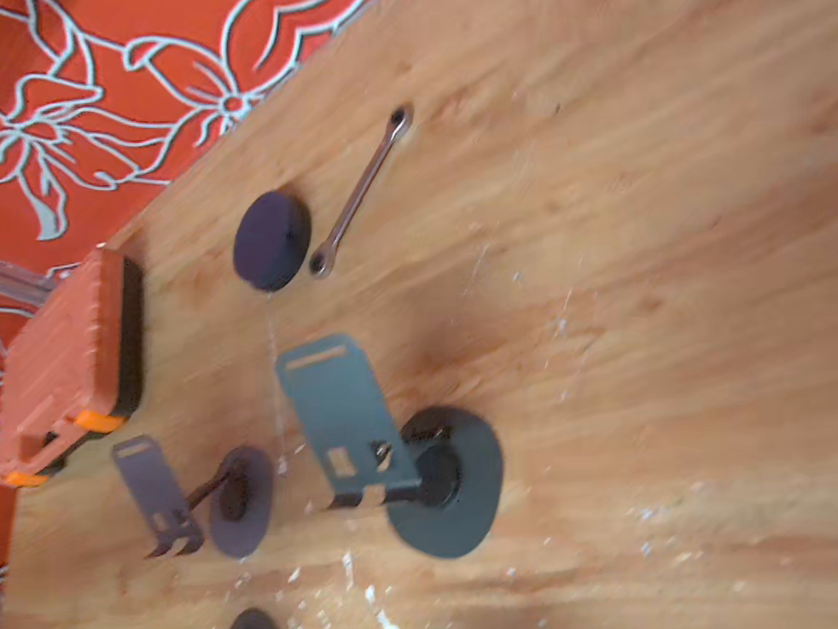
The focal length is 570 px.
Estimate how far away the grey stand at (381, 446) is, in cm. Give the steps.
Physical size ≈ 13.5 cm
Endpoints: (281, 384), (494, 517)
Size in pixels = √((494 - 281)² + (517 - 384)²) = 251 px
Distance = focal length × physical size / size in pixels = 570 × 13.5 / 251 = 30.7 cm
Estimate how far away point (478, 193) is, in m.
0.374
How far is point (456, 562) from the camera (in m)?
0.323
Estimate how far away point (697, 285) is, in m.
0.272
